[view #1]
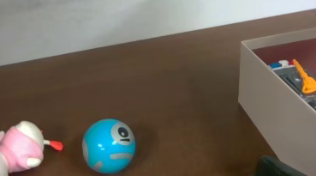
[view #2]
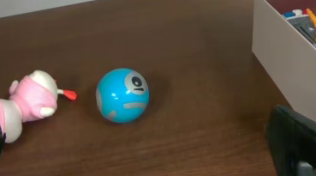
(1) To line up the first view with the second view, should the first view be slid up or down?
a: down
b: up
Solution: b: up
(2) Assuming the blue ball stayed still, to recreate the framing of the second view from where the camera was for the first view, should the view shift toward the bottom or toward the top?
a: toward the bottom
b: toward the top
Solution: a: toward the bottom
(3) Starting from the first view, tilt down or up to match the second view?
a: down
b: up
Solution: a: down
